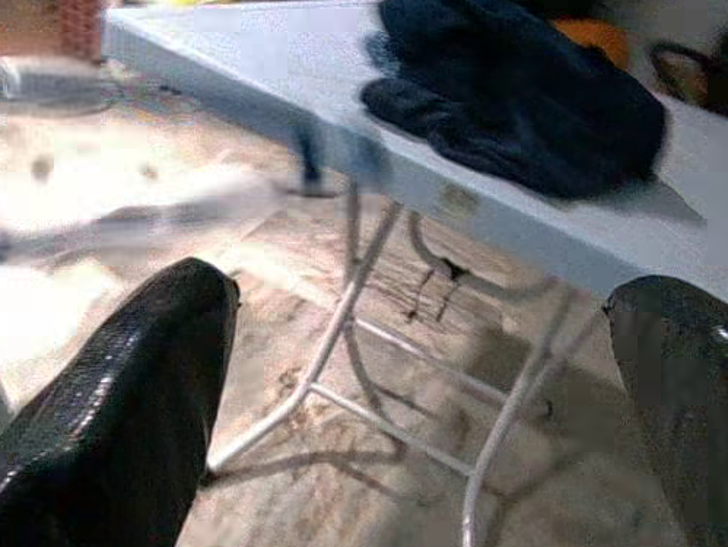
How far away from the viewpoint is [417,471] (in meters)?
1.100

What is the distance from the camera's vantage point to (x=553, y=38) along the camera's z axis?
1.706ft

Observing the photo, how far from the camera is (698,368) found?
75mm

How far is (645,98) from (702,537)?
0.538 m

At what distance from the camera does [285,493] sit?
995 mm

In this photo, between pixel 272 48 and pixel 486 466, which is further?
pixel 486 466

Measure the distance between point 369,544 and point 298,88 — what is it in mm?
741

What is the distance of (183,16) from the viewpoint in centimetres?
60.1

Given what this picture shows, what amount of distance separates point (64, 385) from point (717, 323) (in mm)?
78

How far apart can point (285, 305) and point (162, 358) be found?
4.358 feet

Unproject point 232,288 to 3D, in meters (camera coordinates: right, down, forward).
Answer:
(-0.023, 0.003, 0.104)

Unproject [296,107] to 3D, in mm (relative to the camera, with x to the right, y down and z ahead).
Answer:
(-56, -138, 499)

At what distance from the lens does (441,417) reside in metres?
1.228

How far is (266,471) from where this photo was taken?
40.15 inches

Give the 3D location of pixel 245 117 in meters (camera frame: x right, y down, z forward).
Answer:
(-0.101, -0.134, 0.516)

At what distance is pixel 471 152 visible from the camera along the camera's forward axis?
0.478 m

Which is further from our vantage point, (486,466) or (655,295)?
(486,466)

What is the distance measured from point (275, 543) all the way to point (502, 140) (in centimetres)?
72.9

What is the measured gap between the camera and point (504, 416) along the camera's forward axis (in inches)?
37.09

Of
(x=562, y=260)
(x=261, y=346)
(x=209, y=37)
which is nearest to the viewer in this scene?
(x=562, y=260)

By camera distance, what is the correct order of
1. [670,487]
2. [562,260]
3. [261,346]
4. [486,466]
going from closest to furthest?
[670,487]
[562,260]
[486,466]
[261,346]

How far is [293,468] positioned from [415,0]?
79.6 centimetres
